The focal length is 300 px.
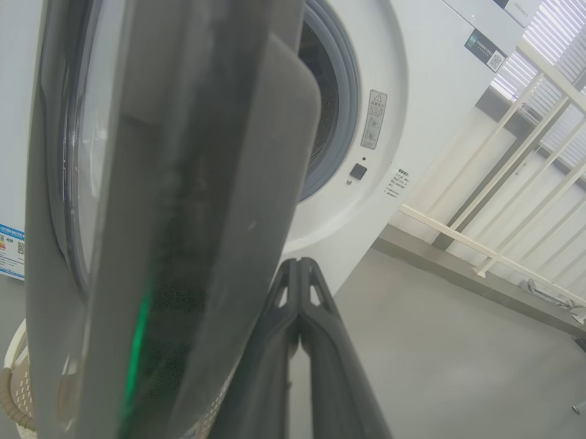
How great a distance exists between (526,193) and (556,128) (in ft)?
1.021

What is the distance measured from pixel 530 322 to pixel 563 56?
4.295 ft

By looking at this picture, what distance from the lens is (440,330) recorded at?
109.9 cm

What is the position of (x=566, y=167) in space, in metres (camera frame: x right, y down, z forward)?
(1.213, -0.231, 1.247)

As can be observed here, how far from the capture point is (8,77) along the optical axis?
0.365m

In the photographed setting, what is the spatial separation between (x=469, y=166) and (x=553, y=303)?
1.053 m

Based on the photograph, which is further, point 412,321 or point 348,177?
point 412,321

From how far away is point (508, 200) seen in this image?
1.367 m

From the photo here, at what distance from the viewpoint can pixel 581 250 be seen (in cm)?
144.2

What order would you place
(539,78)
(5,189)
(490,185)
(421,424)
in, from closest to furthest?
(5,189)
(421,424)
(539,78)
(490,185)

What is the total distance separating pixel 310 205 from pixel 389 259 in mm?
1036

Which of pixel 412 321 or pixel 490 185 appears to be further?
pixel 490 185

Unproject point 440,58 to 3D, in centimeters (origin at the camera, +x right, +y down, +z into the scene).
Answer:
(19.4, -21.2, 37.9)

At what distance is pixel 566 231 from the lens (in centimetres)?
138.7

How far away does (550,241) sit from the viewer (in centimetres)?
141.9

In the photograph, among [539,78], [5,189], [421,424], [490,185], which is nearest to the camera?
[5,189]

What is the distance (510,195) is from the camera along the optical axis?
135.4 cm

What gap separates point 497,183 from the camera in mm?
1330

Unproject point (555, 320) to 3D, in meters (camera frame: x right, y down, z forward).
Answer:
(1.467, 0.569, 1.591)

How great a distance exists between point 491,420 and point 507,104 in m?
1.126

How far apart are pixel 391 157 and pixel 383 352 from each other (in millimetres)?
638

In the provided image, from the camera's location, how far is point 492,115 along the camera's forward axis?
117.5cm

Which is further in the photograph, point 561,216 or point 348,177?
point 561,216
